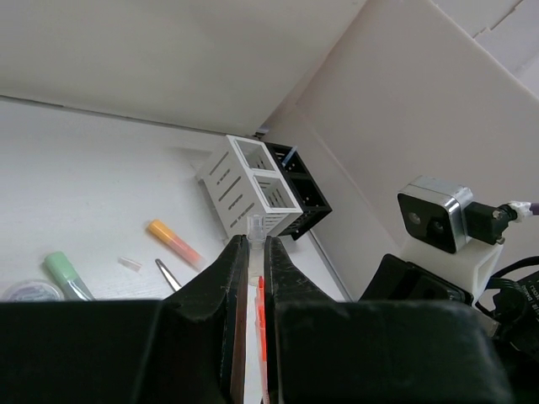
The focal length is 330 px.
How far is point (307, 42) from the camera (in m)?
0.77
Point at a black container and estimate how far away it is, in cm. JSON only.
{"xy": [315, 206], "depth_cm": 73.6}
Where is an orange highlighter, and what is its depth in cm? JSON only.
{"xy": [157, 229], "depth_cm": 55.4}
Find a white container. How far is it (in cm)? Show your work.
Position in the image: (240, 174)
Endpoints: (215, 206), (279, 170)
Size in the image = sqrt((279 - 215)**2 + (206 - 170)**2) = 73 px
Real size ~ 15.1 cm
Distance = focal length * real size / size in the image = 330 * 15.1 / 73 = 68.3 cm
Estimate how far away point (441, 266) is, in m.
0.21
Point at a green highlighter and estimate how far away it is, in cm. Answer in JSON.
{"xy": [68, 279], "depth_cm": 41.9}
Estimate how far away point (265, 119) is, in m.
0.95
